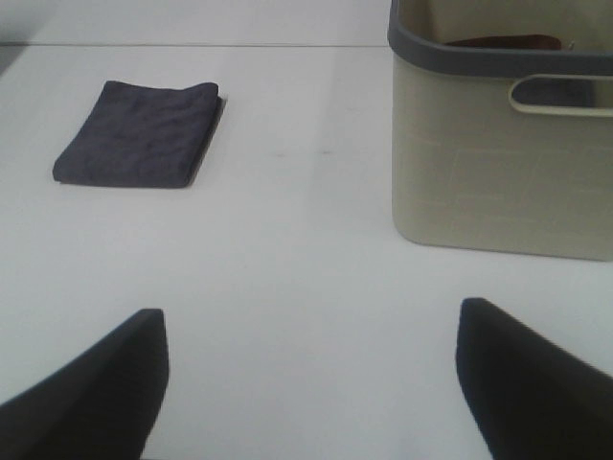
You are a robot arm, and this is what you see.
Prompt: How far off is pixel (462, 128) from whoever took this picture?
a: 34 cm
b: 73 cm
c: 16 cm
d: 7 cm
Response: a

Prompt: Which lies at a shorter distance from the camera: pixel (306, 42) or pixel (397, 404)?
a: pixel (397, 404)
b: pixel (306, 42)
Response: a

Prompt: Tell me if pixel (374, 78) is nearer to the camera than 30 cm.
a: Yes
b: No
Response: b

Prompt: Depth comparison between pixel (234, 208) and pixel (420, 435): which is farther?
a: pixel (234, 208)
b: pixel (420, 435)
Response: a

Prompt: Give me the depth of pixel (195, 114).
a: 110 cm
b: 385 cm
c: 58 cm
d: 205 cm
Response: c

